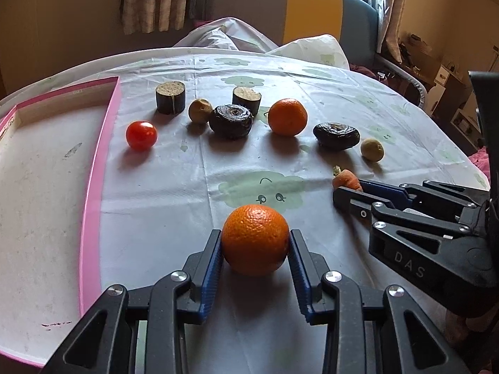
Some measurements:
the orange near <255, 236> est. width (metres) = 0.035
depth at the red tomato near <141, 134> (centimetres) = 16.4
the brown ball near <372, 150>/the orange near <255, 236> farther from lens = brown ball
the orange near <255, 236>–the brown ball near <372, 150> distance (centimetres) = 18.0
